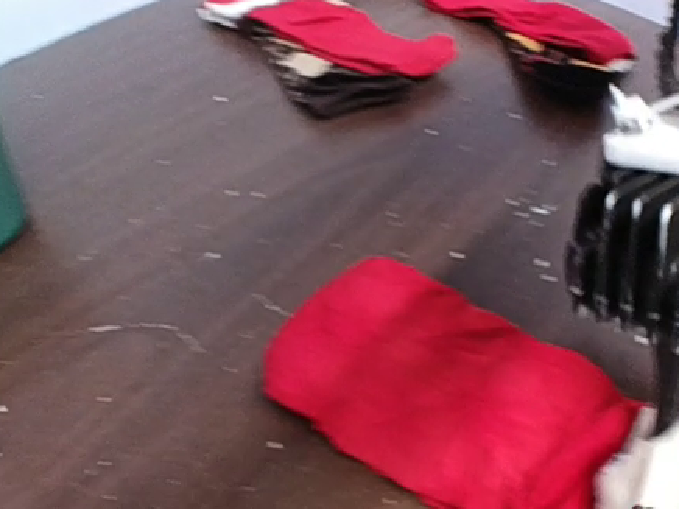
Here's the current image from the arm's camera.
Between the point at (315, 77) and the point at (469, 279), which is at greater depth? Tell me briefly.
Farther: the point at (315, 77)
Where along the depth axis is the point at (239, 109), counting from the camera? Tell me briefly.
I'd say 34.5 cm.
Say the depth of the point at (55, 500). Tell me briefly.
Somewhere near 16.0 cm.
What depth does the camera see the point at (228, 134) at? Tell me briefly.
32.3 cm from the camera.
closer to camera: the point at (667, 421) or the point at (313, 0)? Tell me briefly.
The point at (667, 421) is nearer the lens.
